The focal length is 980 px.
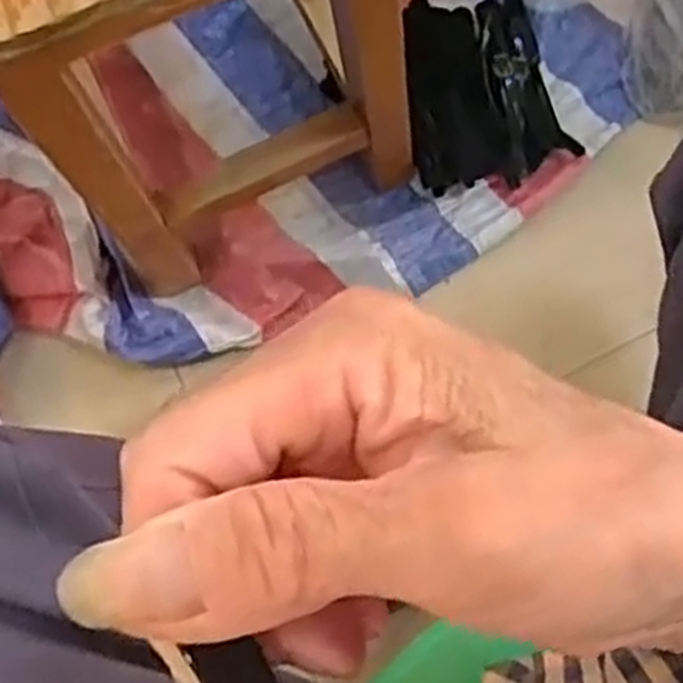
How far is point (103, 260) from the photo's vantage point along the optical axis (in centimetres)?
78.6

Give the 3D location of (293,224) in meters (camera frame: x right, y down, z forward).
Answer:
(-0.039, -0.097, 0.808)

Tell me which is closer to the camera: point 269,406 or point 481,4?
point 269,406

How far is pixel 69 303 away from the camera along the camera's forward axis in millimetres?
776

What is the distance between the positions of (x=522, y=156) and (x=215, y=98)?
0.270m

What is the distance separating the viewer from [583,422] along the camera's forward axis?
169 mm

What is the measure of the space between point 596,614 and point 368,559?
0.127 ft

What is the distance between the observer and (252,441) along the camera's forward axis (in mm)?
170

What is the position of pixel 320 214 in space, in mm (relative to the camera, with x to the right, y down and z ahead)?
(-17, -107, 817)

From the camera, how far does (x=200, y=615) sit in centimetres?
15.5

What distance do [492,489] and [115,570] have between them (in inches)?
2.35

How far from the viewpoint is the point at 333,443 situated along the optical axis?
6.84 inches

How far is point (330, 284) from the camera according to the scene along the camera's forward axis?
2.600 ft

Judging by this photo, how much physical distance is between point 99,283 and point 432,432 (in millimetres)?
641

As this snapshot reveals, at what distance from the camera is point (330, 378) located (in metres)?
0.169

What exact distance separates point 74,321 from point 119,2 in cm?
38.2

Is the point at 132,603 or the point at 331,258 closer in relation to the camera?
the point at 132,603

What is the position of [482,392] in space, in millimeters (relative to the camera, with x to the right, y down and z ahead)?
(24, 9, 165)

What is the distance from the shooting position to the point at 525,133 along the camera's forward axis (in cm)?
80.9

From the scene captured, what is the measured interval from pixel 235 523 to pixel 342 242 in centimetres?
63.7

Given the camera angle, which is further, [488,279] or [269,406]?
[488,279]
